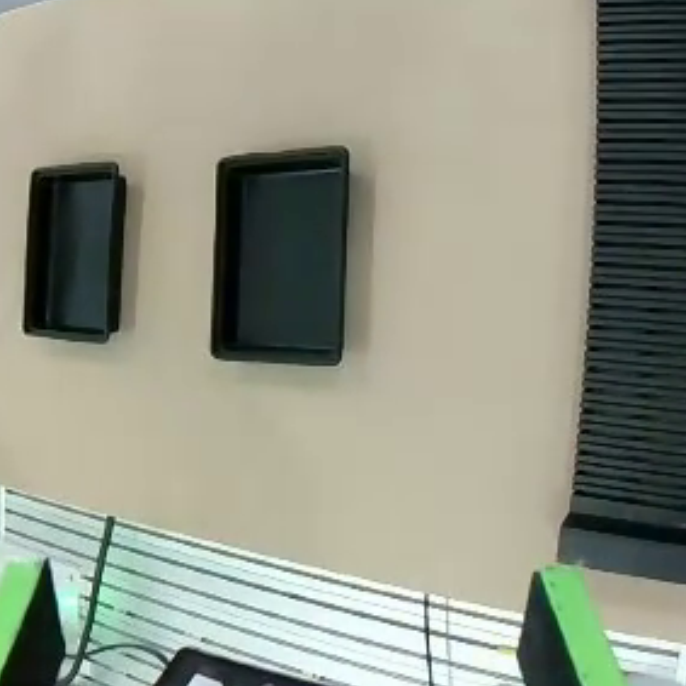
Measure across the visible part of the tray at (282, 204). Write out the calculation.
True size ≈ 12.4 cm
Opposite edges: (216, 253), (345, 257)
Size in the image = √((345 - 216)² + (257 - 253)²) = 129 px
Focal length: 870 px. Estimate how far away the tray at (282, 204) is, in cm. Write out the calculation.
Depth = focal length × true size / size in the image = 870 × 12.4 / 129 = 83.6 cm
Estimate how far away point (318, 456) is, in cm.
78.0
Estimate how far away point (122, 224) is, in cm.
89.8
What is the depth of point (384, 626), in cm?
89.2
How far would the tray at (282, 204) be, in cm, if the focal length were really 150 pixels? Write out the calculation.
Depth = focal length × true size / size in the image = 150 × 12.4 / 129 = 14.4 cm
